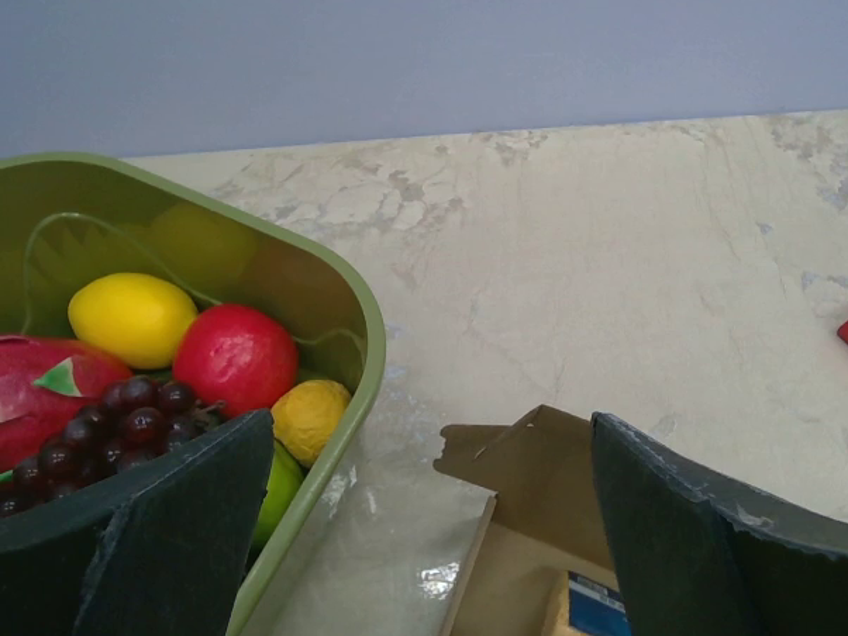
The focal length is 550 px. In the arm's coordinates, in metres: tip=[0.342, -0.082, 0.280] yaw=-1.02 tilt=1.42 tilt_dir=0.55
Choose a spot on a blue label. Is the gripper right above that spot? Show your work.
Blue label: pixel (597, 612)
Going straight down, the gripper lands at: (418, 585)
Gap right in the image ≈ 0.105 m
Gap up in the image ≈ -0.021 m
Image right, in the arm's axes = (cos(yaw), sin(yaw)) = (cos(-1.02), sin(-1.02)) = (0.523, -0.852)
Image up, in the arm's axes = (-sin(yaw), cos(yaw)) = (0.852, 0.523)
Move = gap right × image right + gap up × image up = 0.105 × (0.523, -0.852) + (-0.021) × (0.852, 0.523) = (0.037, -0.100) m
Goal = tip + move = (0.342, -0.082) + (0.037, -0.100) = (0.379, -0.182) m
Length of the move = √(0.037² + (-0.100)²) = 0.107 m
Lined up (within 0.02 m)? 0.107 ≥ 0.02, so no
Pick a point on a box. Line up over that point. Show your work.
Box: pixel (538, 477)
Going straight down, the gripper lands at: (418, 585)
Gap right in the image ≈ 0.068 m
Gap up in the image ≈ 0.045 m
Image right, in the arm's axes = (cos(yaw), sin(yaw)) = (cos(-1.02), sin(-1.02)) = (0.523, -0.852)
Image up, in the arm's axes = (-sin(yaw), cos(yaw)) = (0.852, 0.523)
Move = gap right × image right + gap up × image up = 0.068 × (0.523, -0.852) + 0.045 × (0.852, 0.523) = (0.074, -0.034) m
Goal = tip + move = (0.342, -0.082) + (0.074, -0.034) = (0.416, -0.116) m
Length of the move = √(0.074² + (-0.034)²) = 0.081 m
Lined up before moving (within 0.02 m)? 0.081 ≥ 0.02, so no
